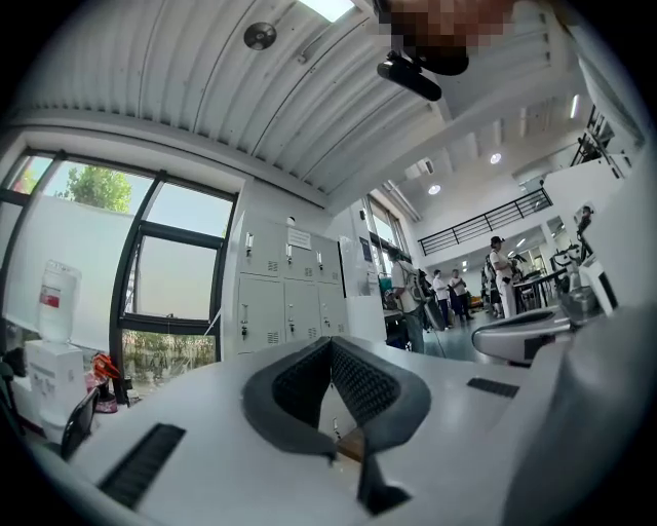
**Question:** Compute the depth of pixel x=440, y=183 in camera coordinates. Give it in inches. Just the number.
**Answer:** 217.4

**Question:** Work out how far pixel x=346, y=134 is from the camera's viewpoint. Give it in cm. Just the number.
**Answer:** 139.2

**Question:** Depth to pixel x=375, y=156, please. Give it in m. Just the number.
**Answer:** 1.659

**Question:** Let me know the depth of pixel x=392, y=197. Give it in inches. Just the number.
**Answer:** 207.9

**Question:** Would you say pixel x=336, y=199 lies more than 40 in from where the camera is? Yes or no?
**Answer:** Yes

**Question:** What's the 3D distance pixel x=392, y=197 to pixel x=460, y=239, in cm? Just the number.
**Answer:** 326.5

